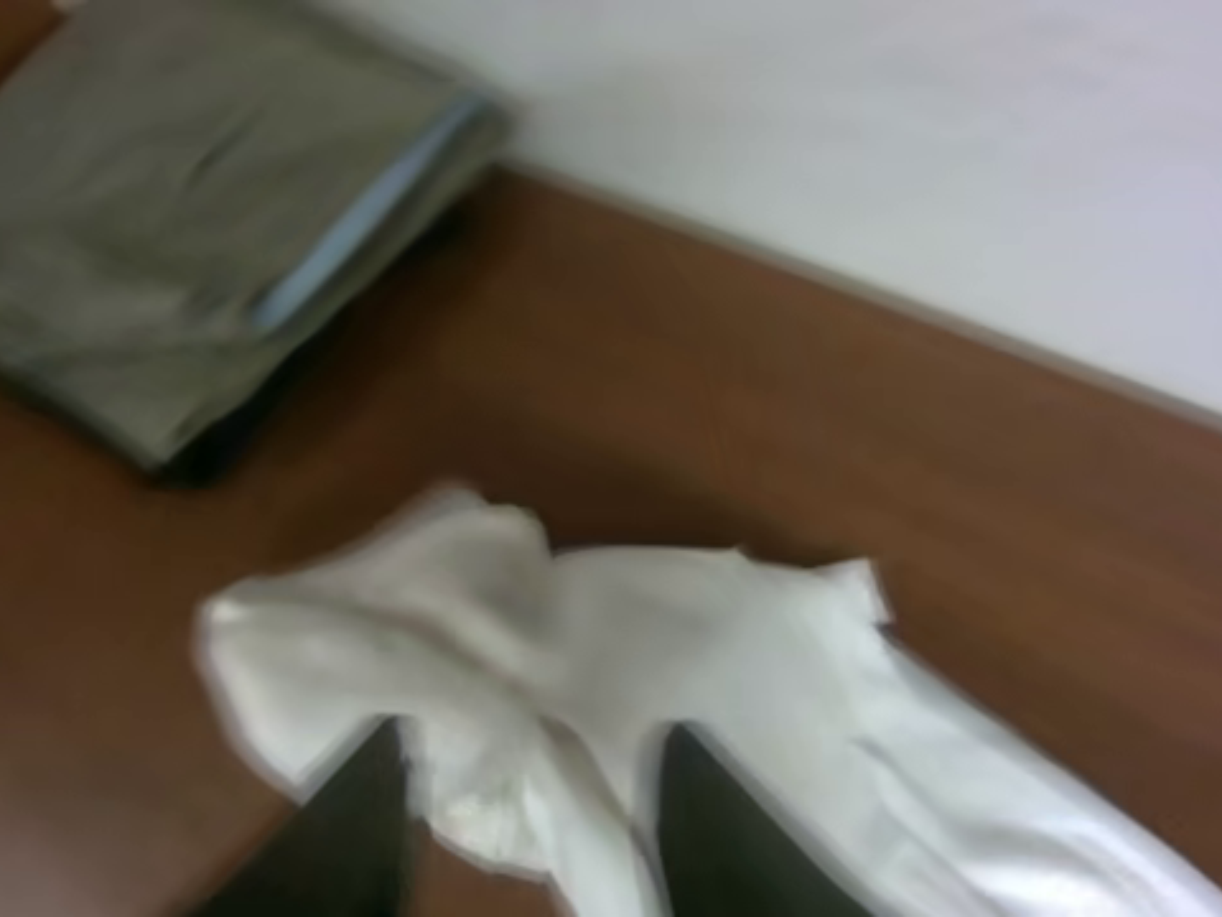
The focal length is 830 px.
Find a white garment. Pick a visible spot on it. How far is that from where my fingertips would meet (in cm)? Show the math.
Where the fingertips would meet: at (528, 759), depth ≈ 9.5 cm
White garment: at (533, 650), depth ≈ 34.5 cm
Ahead = object depth − fingertip depth = 34.5 − 9.5 = 25.0 cm
Right of the fingertips ≈ 0.2 cm
Down from the fingertips ≈ 4.7 cm
Straight-line distance = √(ahead² + right² + down²) = √(25.0² + 0.2² + 4.7²) = 25.4 cm
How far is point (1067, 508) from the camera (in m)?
0.36
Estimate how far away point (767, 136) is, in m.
0.39
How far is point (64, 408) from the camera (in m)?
0.41
